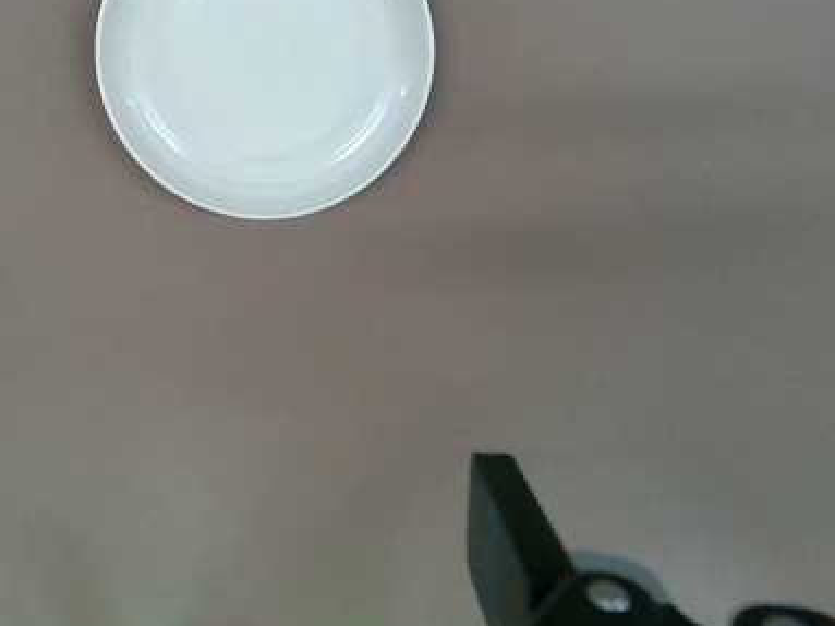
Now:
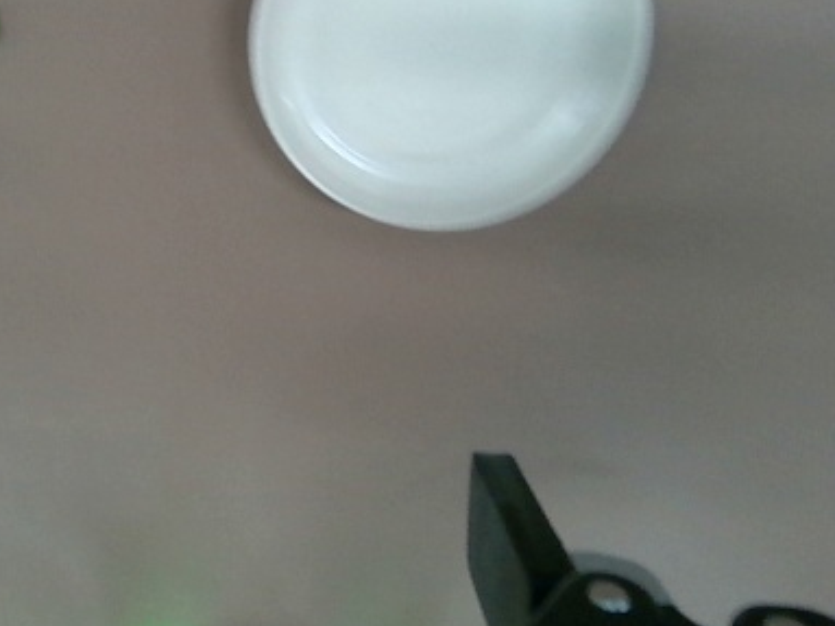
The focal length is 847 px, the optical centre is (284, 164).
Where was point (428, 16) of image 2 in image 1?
[250, 35]
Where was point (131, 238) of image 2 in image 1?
[30, 264]
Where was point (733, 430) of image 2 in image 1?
[612, 382]
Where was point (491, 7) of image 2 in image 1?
[302, 20]
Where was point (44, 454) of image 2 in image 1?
out of view
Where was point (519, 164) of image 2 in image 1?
[354, 154]
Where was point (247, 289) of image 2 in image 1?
[139, 298]
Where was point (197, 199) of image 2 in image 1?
[81, 221]
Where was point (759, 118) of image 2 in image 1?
[561, 87]
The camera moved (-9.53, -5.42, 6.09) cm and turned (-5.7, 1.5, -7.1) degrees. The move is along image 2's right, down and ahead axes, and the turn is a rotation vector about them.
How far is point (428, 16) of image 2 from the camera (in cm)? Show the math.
In image 1: (250, 35)
Lens distortion: small
Corrected for the turn = (250, 35) rotated by (5.7, -1.5, 7.1) degrees = (249, -58)
Disparity in x = 249 - 428 = -179 px
Pixels from centre = 249 - 284 = -35 px
Depth = (focal length × move right - pixels from centre × move ahead) / disparity = (847 × (-9.53) - (-35) × 6.09) / (-179) = (-8071.91 - (-213.15)) / (-179) = -7858.76 / (-179) = 43.9 cm
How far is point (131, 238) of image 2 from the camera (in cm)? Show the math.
In image 1: (30, 264)
Lens distortion: small
Corrected for the turn = (30, 264) rotated by (5.7, -1.5, 7.1) degrees = (2, 146)
Disparity in x = 2 - 131 = -129 px
Pixels from centre = 2 - 284 = -282 px
Depth = (focal length × move right - pixels from centre × move ahead) / disparity = (847 × (-9.53) - (-282) × 6.09) / (-129) = (-8071.91 - (-1717.38)) / (-129) = -6354.53 / (-129) = 49.3 cm
